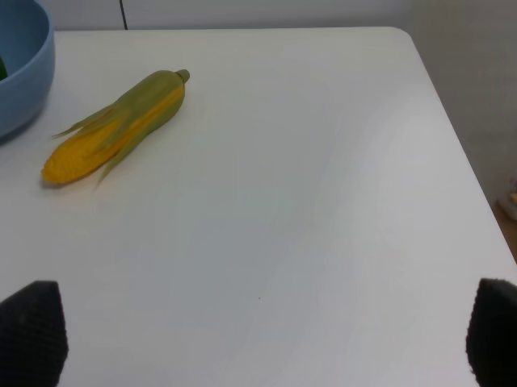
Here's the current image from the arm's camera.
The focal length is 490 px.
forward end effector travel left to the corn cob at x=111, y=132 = 0.356 m.
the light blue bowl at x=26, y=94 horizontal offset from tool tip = 0.216 m left.
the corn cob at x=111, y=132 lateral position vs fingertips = 0.141 m left.
